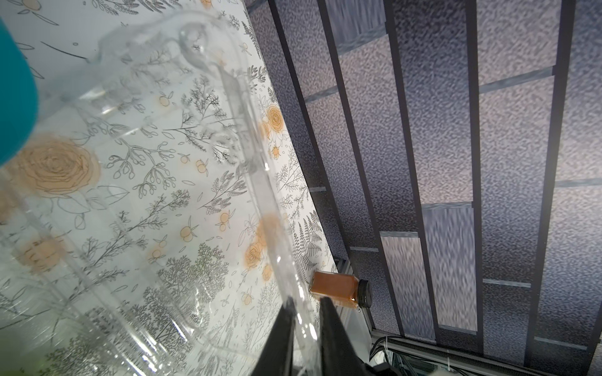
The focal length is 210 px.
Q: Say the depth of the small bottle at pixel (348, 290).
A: roughly 0.362 m
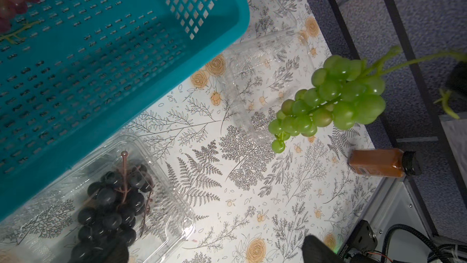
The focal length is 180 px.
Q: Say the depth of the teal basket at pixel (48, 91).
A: roughly 0.212 m
